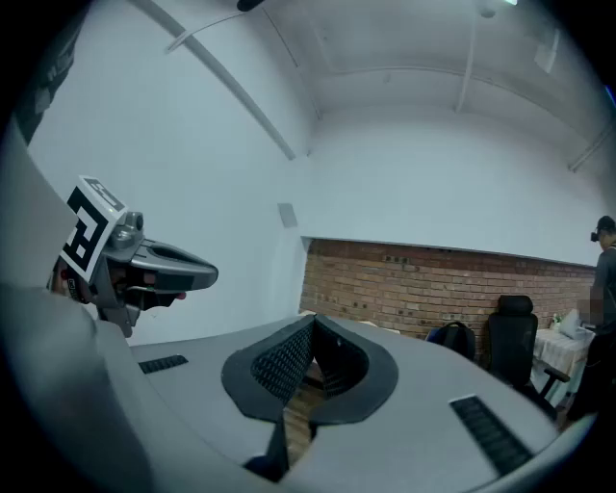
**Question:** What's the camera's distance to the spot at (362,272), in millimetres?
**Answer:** 1168mm

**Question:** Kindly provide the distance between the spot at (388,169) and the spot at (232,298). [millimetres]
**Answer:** 1582mm

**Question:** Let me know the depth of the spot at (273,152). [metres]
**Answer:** 1.095m

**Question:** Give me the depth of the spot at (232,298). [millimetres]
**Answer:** 891mm

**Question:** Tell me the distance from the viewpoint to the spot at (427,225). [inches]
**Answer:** 34.9in

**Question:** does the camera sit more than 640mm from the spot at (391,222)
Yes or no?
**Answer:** Yes

